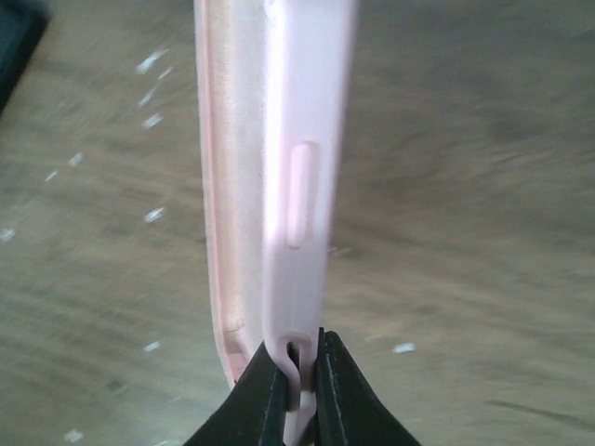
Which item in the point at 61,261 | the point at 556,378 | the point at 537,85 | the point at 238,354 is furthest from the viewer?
the point at 61,261

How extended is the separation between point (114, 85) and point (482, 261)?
10.75 inches

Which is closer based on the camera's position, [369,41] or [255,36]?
[255,36]

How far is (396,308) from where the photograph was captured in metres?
0.207

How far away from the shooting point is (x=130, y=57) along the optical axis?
263 mm

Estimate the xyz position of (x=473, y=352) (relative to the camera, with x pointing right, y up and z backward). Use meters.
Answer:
(0.097, -0.071, -0.197)

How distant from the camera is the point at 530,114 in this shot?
20.8cm

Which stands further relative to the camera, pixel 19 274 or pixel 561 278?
pixel 19 274

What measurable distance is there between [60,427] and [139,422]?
0.057 m

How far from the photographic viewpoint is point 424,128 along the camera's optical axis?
218 millimetres

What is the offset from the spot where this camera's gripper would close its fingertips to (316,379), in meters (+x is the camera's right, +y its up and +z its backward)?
(0.003, 0.001, 0.018)

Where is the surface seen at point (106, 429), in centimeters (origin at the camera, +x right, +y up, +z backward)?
(-12.1, -13.2, -22.9)

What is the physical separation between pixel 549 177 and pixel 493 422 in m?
0.138

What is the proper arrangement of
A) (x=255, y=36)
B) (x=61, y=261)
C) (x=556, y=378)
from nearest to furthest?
1. (x=255, y=36)
2. (x=556, y=378)
3. (x=61, y=261)

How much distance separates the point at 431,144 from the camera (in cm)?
21.6

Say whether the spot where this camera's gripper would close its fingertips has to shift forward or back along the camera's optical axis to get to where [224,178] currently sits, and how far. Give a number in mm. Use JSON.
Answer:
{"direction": "forward", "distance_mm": 27}

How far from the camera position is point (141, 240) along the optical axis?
0.242 metres

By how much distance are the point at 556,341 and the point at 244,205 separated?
7.21 inches

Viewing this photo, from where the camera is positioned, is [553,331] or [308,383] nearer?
[308,383]

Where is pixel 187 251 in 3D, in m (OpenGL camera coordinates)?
(-0.070, -0.018, -0.235)

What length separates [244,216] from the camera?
0.124 m

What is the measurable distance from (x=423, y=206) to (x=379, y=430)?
0.176 meters

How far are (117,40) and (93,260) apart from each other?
163 millimetres

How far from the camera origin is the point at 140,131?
0.829 feet

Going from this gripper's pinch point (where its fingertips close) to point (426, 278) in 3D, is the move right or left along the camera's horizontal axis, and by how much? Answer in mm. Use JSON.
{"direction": "right", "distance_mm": 73}

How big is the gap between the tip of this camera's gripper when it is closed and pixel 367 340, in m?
0.124

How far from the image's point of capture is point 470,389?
19.5cm
